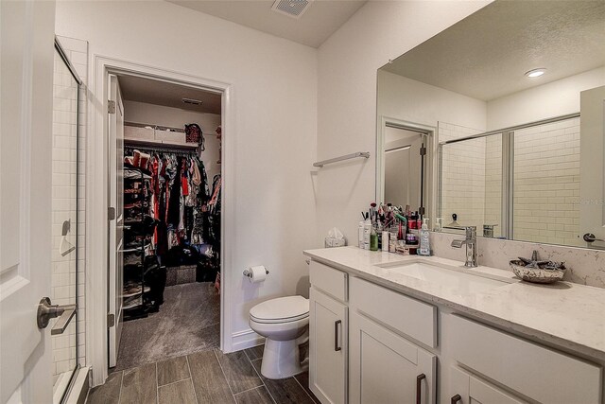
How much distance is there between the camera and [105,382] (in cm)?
174

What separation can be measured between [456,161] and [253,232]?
1.55 meters

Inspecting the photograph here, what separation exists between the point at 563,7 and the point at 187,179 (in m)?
3.73

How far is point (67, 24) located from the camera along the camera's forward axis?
168cm

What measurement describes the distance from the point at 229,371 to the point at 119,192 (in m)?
1.59

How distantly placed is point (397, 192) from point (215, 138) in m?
3.07

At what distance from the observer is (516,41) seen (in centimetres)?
121

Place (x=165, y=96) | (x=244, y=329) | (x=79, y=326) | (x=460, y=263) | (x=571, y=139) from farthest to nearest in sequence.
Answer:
1. (x=165, y=96)
2. (x=244, y=329)
3. (x=79, y=326)
4. (x=460, y=263)
5. (x=571, y=139)

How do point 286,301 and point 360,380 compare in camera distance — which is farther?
point 286,301

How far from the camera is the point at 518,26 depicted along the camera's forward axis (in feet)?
3.92

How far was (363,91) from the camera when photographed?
6.58 ft

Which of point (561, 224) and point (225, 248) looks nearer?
point (561, 224)

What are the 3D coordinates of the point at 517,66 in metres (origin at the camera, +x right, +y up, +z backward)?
(0.98, 0.62, -1.22)

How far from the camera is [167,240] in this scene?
3.54 m

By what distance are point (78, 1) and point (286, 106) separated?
4.99ft

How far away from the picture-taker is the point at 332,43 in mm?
2344

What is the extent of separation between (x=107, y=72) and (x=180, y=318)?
7.23ft

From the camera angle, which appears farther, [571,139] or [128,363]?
[128,363]

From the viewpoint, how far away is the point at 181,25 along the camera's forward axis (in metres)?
2.00

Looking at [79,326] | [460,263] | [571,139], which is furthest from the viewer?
[79,326]

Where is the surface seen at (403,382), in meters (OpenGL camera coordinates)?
(0.38, -0.69, -1.02)

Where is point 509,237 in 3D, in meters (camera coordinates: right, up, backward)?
(0.95, -0.17, -1.23)

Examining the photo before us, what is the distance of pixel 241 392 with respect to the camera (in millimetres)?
1666
